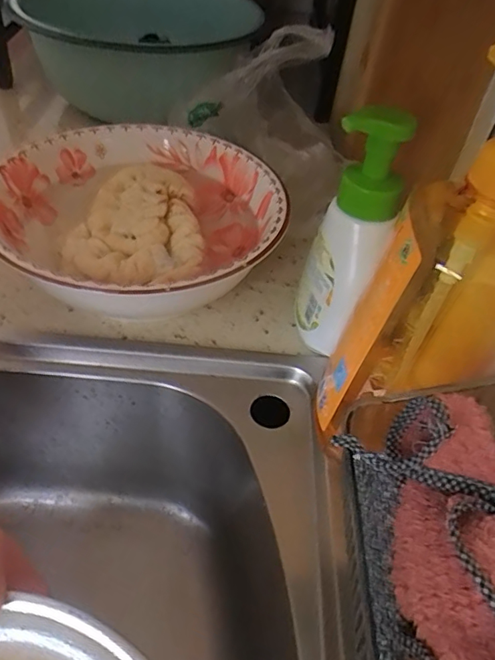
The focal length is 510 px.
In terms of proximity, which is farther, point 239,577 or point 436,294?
point 239,577

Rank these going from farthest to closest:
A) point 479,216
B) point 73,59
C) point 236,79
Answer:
point 73,59 > point 236,79 > point 479,216

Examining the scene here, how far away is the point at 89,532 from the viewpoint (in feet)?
1.70

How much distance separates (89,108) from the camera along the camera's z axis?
0.69 metres

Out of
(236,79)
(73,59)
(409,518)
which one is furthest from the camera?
(73,59)

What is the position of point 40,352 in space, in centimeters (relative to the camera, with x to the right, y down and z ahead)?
(-17.0, 1.8, 42.2)

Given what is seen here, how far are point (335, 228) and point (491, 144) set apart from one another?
149mm

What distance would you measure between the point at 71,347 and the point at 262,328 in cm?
16.4

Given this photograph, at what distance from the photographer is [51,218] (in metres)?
0.48

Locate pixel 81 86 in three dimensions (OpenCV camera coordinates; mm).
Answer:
(-217, -319, 673)

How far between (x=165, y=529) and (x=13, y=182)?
355mm

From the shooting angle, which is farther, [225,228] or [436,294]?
[225,228]

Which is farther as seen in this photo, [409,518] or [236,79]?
[236,79]

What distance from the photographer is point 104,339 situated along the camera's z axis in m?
0.43

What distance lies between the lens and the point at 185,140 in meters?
0.52

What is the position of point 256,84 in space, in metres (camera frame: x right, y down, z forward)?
(0.010, -0.267, 0.557)

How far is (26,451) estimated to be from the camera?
1.597 feet

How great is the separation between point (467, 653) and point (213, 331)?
318 millimetres

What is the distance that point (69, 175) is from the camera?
1.666 feet

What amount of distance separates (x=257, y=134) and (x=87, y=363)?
30.4cm

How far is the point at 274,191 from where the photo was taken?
1.515ft

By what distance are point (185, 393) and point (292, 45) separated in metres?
0.40

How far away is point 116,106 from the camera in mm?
668
